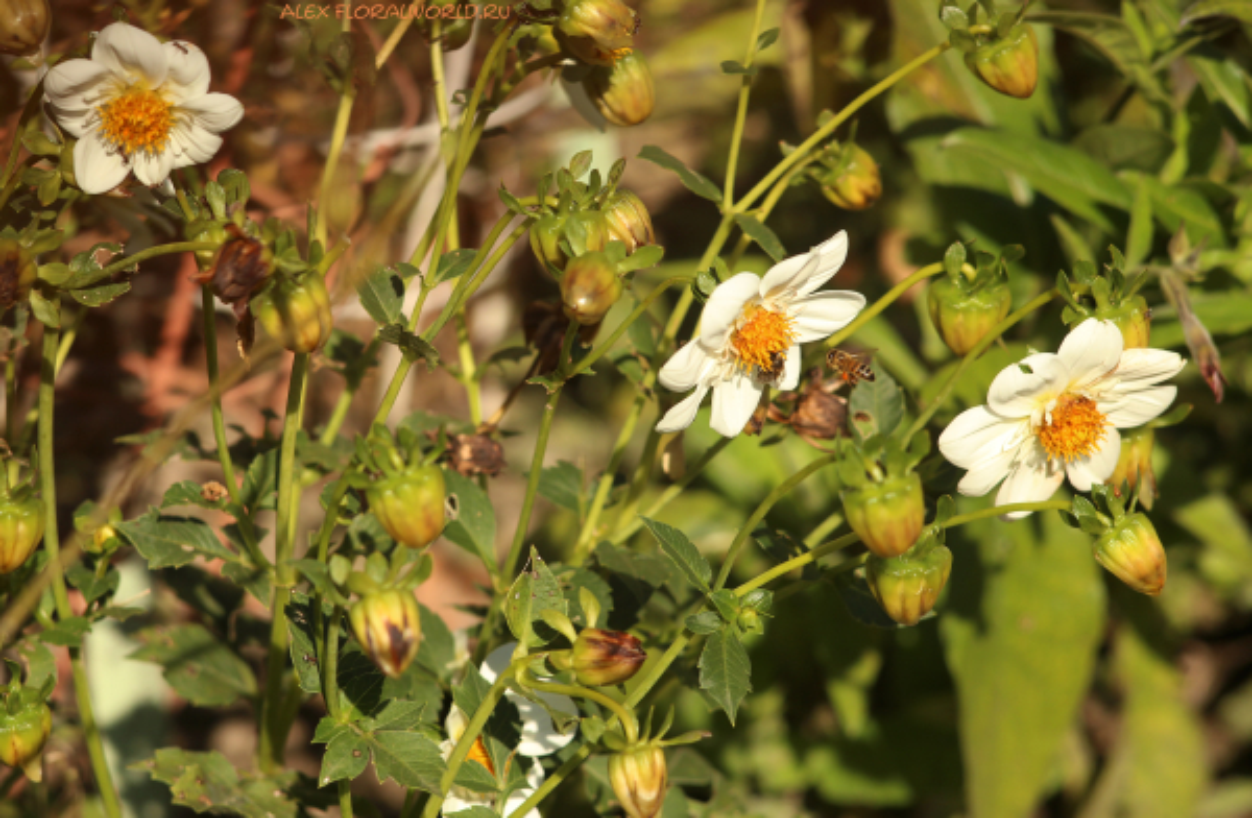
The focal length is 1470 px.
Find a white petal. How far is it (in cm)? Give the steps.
Pixel: (977, 437)
Edges: (940, 449), (1025, 422)
Size in the image = sqrt((1025 - 940)^2 + (449 - 422)^2) = 89 px
Actual size ≈ 2.2 cm
Depth = focal length * actual size / size in the image = 1470 * 2.2 / 89 = 36.3 cm
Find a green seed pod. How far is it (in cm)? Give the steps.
Pixel: (967, 311)
Edges: (931, 318), (1010, 303)
Size in the image = sqrt((1010 - 931)^2 + (318 - 303)^2) = 80 px
Actual size ≈ 2.1 cm
Depth = focal length * actual size / size in the image = 1470 * 2.1 / 80 = 38.6 cm
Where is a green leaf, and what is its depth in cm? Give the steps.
Pixel: (197, 664)
Edges: (138, 633), (253, 693)
Size in the image = sqrt((253 - 138)^2 + (693 - 633)^2) = 130 px
Actual size ≈ 3.9 cm
Depth = focal length * actual size / size in the image = 1470 * 3.9 / 130 = 44.1 cm
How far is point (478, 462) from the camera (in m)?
0.427
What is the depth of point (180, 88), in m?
0.369
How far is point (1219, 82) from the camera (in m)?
0.525
